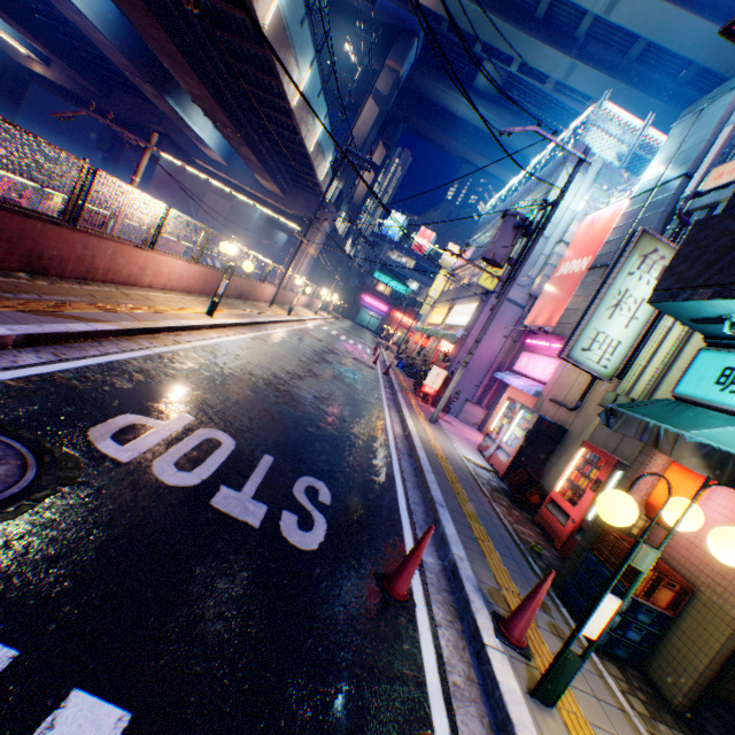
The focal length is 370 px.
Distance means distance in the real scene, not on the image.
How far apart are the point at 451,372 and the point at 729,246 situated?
12.0 metres

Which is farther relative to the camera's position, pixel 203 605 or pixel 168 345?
pixel 168 345

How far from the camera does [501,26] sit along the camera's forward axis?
24.4m

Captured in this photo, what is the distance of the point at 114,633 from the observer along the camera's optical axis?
228 cm

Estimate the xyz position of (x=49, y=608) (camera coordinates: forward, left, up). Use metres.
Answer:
(2.23, 1.93, -1.46)

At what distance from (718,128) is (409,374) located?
648 inches

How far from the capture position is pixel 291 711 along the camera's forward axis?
237 cm

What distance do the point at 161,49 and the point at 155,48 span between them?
18.0 inches

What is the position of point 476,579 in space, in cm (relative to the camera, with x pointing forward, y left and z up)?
(458, -135, -264)

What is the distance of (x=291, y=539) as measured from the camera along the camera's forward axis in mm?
3896

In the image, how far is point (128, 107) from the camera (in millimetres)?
31547

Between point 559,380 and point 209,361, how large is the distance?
10.1 m

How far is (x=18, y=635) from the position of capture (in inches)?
80.2

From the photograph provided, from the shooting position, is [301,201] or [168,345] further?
[301,201]

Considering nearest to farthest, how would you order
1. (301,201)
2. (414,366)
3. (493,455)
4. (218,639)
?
1. (218,639)
2. (493,455)
3. (414,366)
4. (301,201)

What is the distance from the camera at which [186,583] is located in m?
2.82

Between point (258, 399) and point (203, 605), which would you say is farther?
point (258, 399)

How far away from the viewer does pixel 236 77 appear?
1781 centimetres

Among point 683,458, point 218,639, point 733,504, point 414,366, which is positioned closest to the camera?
point 218,639

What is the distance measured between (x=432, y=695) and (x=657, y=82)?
34.7 m

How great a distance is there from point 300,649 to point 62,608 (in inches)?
63.3

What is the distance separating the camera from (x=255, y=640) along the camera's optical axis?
268 centimetres

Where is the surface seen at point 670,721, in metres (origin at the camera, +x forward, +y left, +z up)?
(3.90, -3.21, -3.76)
